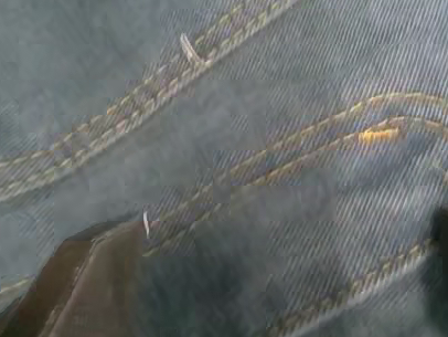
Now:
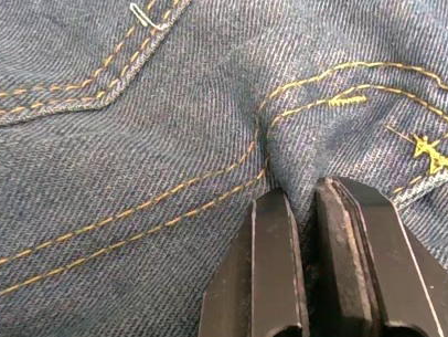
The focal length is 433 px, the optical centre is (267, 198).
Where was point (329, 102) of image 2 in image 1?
moved
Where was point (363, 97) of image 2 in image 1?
moved
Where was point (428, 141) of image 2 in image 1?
moved
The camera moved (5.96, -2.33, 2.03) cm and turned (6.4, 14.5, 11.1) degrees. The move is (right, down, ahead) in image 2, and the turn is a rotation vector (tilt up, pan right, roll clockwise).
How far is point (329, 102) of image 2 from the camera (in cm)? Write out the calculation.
Same point in image 1: it moved, so can't triangulate
Depth ≈ 10.1 cm
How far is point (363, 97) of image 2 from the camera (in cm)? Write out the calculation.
Same point in image 1: it moved, so can't triangulate
Depth ≈ 10.4 cm
